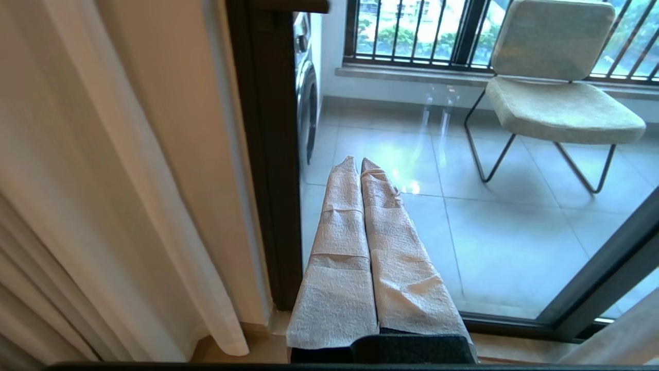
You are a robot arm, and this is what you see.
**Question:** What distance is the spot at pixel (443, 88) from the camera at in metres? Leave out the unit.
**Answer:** 1.90

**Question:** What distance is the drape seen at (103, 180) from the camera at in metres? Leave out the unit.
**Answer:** 0.60

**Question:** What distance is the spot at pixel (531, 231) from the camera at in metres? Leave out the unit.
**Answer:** 1.38

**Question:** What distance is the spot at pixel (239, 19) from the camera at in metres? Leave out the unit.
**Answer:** 0.51

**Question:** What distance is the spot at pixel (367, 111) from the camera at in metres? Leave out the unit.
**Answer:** 1.96

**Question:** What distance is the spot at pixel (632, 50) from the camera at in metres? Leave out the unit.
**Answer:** 1.64

